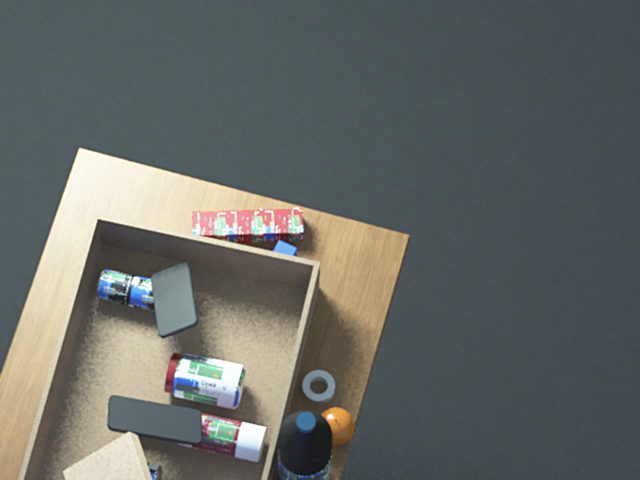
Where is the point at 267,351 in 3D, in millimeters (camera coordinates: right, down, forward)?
(-91, 193, 4352)

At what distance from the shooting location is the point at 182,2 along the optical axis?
546.6cm

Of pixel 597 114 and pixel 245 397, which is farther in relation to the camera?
pixel 597 114

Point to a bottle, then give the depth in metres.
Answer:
(304,447), 4.017 metres

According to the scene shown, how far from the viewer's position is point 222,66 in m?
5.410

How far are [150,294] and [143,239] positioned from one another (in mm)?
99

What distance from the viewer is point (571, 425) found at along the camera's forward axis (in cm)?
511.5

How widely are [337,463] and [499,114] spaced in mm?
1323

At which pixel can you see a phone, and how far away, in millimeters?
(174,300), 4287 millimeters

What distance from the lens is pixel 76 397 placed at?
4.315 m

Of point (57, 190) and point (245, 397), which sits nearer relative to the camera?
point (245, 397)

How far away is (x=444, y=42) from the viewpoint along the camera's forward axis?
5440 millimetres

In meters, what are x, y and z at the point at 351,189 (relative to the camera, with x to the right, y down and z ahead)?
(0.067, -0.107, 5.305)

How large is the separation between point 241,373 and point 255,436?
0.112m

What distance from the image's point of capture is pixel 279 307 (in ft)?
14.380

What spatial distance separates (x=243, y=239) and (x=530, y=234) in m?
1.034

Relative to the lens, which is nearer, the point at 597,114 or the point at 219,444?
the point at 219,444

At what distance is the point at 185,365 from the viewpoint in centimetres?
425.7

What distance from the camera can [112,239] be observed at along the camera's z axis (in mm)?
4390
